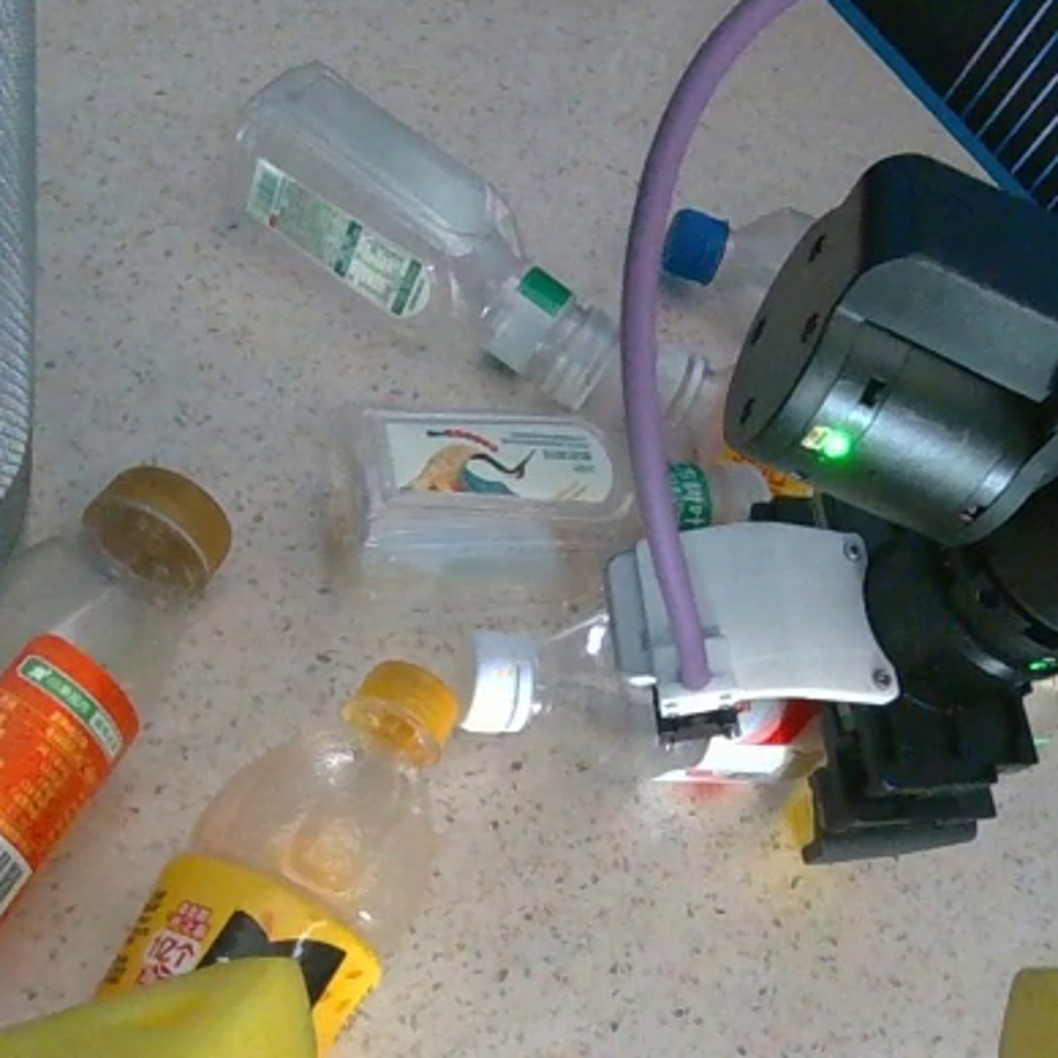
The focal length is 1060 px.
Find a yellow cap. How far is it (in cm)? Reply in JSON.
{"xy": [401, 703], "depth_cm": 30.6}
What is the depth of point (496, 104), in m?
0.534
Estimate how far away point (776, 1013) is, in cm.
35.8
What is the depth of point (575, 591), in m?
0.409
